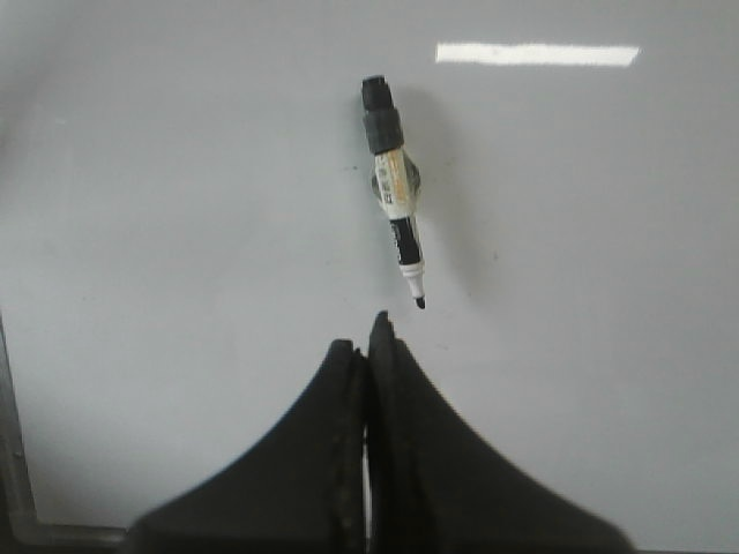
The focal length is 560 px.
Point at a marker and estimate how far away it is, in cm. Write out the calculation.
Pixel: (396, 181)
Endpoints: (382, 76), (410, 289)
Span in the image = √((410 - 382)² + (289 - 76)²) = 215 px
Physical span ≈ 12.0 cm
Distance from the camera = focal length × physical span / span in the image = 560 × 12.0 / 215 = 31.3 cm
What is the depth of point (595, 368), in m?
0.369
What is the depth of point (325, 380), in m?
0.104
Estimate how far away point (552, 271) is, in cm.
35.1
